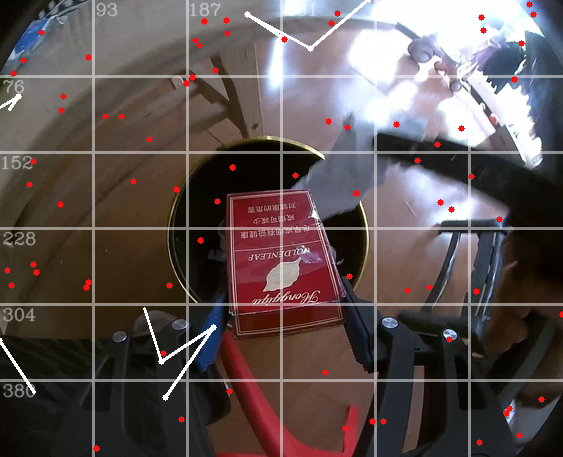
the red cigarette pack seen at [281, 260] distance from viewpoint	114 millimeters
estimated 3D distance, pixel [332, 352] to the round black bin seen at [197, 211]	469 millimeters
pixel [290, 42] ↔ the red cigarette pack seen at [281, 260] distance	1245 millimeters
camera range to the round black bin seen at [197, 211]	289 millimeters
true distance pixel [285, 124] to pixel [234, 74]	481 millimeters
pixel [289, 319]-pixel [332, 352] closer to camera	Pixel [289, 319]
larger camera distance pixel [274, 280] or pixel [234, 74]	Pixel [234, 74]
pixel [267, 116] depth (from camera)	649 millimeters
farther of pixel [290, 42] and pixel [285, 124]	Pixel [290, 42]
